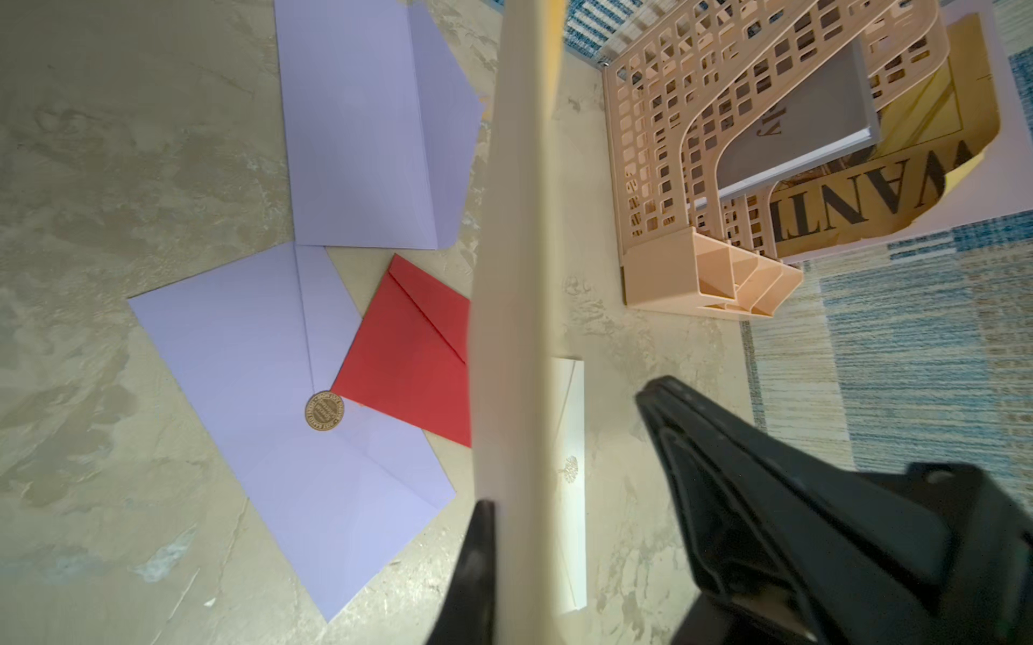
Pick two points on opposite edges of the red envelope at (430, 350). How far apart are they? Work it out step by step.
True size ≈ 10.6 cm
Opposite edges: (399, 419), (457, 293)
Size in the image = sqrt((457 - 399)^2 + (419 - 293)^2) = 139 px
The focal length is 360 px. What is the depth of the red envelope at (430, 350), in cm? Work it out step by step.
Depth = focal length * true size / size in the image = 360 * 10.6 / 139 = 27.5 cm
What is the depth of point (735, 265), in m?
0.471
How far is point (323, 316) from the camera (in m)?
0.253
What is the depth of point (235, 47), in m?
0.247
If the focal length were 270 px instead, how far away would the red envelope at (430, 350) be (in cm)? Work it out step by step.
Depth = focal length * true size / size in the image = 270 * 10.6 / 139 = 20.6 cm
